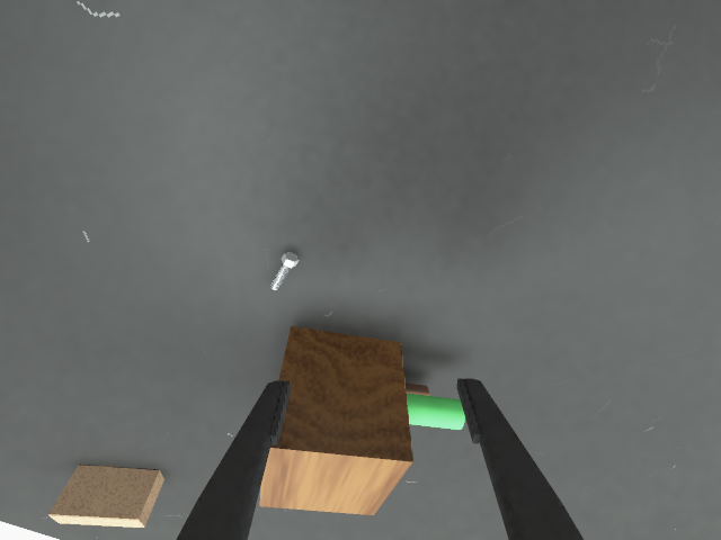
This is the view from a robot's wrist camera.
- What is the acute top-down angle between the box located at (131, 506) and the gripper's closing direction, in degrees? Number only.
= 11
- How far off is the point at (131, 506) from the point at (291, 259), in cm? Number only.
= 28.9
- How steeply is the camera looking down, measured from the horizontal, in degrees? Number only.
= 51
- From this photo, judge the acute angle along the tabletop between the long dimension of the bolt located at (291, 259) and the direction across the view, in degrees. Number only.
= 60
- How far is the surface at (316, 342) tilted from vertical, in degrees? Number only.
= 0
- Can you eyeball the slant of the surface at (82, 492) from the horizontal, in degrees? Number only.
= 90
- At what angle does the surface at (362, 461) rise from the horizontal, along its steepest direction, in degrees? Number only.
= 2
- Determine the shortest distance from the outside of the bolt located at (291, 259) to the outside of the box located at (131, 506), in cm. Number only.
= 26.3
